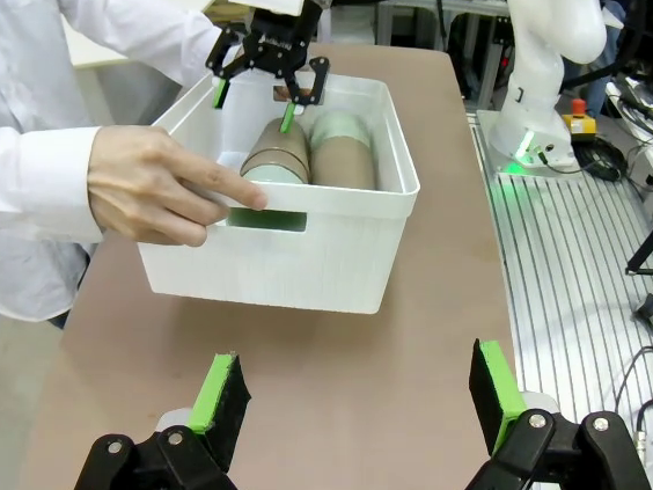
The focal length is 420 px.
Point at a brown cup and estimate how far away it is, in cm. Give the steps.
Pixel: (343, 159)
Endpoints: (312, 163), (373, 163)
Apparent size = 373 - 312 = 61 px
Actual size ≈ 7.4 cm
Distance = focal length × actual size / apparent size = 420 × 7.4 / 61 = 51.0 cm
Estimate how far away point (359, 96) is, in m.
0.56
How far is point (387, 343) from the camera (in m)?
0.50
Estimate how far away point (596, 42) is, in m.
0.59
